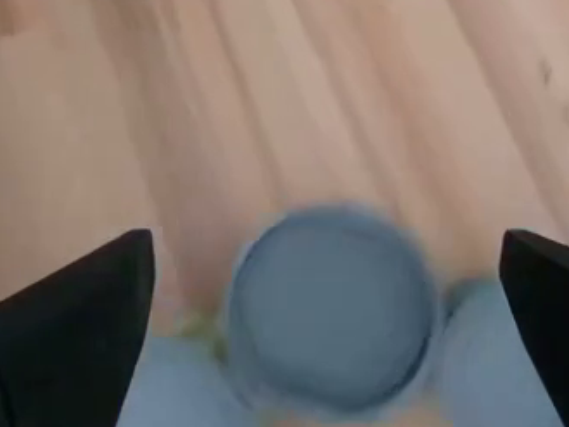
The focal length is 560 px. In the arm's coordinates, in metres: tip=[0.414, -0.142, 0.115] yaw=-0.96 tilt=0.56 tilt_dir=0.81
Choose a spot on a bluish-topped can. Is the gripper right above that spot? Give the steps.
Bluish-topped can: pixel (329, 305)
Where the gripper would land: (342, 254)
Gap right in the image: about -0.004 m
Gap up in the image: about -0.017 m
Image right, in the arm's axes = (cos(yaw), sin(yaw)) = (cos(-0.96), sin(-0.96)) = (0.574, -0.819)
Image up, in the arm's axes = (-sin(yaw), cos(yaw)) = (0.819, 0.574)
Move = gap right * image right + gap up * image up = -0.004 * (0.574, -0.819) + (-0.017) * (0.819, 0.574) = (-0.016, -0.006) m
Target = tip + move = (0.414, -0.142) + (-0.016, -0.006) = (0.398, -0.148) m
Length of the move = sqrt((-0.016)^2 + (-0.006)^2) = 0.017 m
Lined up (within 0.02 m)? 0.017 < 0.02, so yes
